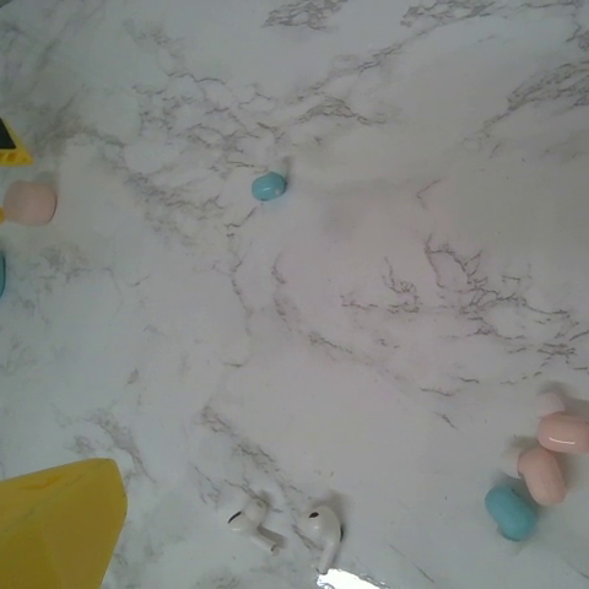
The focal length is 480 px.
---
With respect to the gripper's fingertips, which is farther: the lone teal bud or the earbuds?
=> the lone teal bud
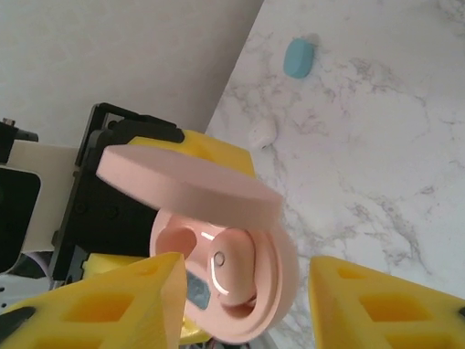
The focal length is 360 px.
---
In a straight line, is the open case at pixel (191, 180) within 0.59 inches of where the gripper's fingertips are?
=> no
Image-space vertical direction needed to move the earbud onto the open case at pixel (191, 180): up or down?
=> up
